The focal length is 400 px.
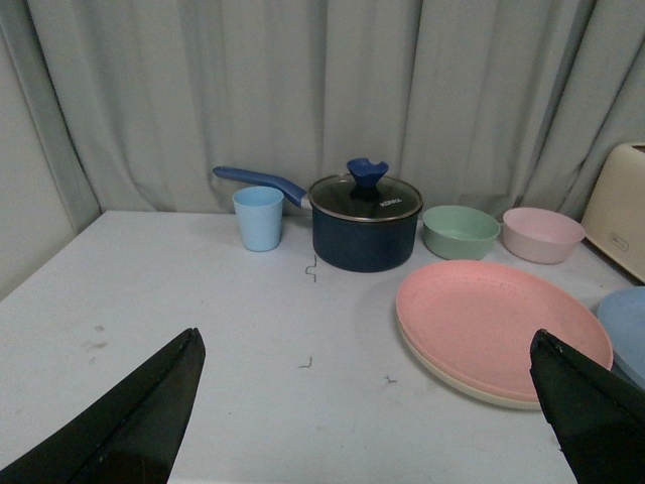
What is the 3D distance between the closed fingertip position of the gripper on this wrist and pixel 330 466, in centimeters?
28.1

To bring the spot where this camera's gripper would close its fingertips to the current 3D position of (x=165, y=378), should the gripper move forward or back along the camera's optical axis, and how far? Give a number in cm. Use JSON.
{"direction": "back", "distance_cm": 2.1}

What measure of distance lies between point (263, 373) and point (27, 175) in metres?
0.441

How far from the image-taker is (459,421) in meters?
0.369

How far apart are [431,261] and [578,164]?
0.967 ft

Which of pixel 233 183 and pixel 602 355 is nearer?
pixel 602 355

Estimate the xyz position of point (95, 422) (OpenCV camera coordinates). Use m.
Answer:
(-0.039, 0.030, 0.068)

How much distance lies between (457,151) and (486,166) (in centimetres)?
6.8

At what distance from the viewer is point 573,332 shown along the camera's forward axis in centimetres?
45.1

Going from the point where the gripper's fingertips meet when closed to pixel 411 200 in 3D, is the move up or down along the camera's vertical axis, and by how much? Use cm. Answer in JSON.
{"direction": "up", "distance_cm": 9.0}

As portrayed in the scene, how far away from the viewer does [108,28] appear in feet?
1.798

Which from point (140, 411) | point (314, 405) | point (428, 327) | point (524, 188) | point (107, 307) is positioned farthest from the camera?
point (524, 188)

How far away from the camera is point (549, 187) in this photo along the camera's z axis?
0.666 meters

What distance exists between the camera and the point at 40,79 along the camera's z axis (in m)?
0.566

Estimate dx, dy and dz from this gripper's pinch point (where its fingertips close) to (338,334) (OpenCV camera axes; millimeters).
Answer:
(10, 78, 365)

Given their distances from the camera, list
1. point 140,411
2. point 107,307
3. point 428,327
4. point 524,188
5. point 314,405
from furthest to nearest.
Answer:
point 524,188, point 107,307, point 428,327, point 314,405, point 140,411

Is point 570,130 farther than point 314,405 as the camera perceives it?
Yes

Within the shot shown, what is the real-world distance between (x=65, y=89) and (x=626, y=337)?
0.814 metres

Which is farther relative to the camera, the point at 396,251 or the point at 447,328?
the point at 396,251

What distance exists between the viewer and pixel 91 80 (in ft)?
1.878

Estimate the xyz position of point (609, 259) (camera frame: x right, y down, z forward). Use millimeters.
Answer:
(449, 18, 623)

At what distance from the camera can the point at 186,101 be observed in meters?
0.592

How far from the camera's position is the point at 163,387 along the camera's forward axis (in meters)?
0.080

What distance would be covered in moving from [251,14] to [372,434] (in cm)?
52.2

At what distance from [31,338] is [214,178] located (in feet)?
1.131

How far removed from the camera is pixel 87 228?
0.684 meters

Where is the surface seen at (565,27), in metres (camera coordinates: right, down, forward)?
(0.323, -0.292, 0.528)
